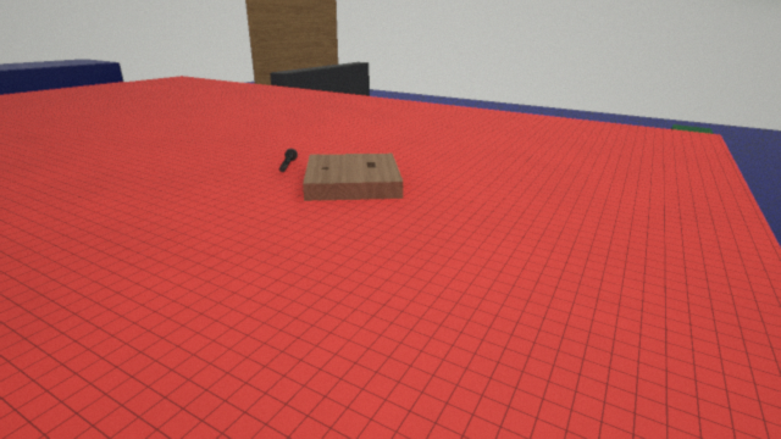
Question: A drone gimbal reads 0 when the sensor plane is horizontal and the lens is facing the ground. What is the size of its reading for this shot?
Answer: ~65 deg

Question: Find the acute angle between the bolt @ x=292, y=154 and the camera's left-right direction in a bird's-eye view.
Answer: ~88 deg

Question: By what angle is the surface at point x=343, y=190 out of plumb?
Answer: ~0 deg

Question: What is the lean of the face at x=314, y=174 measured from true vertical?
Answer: ~90 deg

